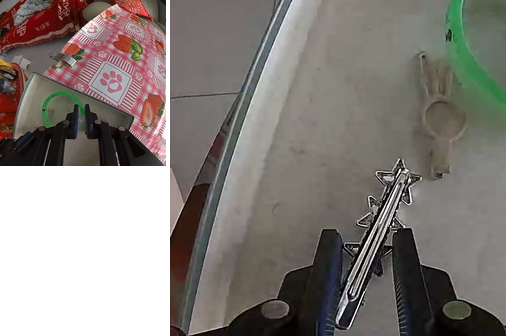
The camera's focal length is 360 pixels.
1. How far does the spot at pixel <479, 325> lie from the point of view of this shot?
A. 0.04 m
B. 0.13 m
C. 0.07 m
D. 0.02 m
C. 0.07 m
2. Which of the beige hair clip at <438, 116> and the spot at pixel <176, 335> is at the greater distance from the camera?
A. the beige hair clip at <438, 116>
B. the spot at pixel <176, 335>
A. the beige hair clip at <438, 116>
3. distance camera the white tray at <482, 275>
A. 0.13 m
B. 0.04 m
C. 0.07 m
A. 0.13 m
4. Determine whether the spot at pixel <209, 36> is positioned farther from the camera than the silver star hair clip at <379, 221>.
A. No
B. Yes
B. Yes
